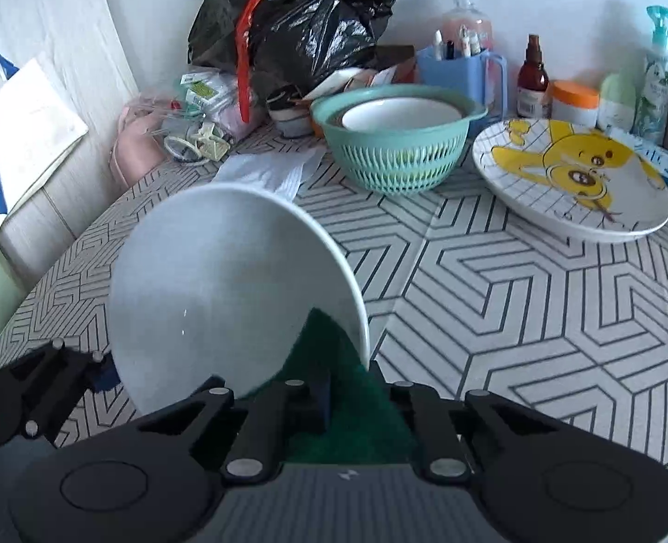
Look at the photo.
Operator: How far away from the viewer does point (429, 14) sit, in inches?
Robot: About 15 inches from the camera.
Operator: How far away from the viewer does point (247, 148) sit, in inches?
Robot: About 19 inches from the camera.
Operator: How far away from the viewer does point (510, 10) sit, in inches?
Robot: About 13 inches from the camera.
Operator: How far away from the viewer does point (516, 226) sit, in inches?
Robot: About 10 inches from the camera.
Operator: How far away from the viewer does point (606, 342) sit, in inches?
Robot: About 7 inches from the camera.
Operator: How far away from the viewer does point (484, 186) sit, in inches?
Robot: About 12 inches from the camera.
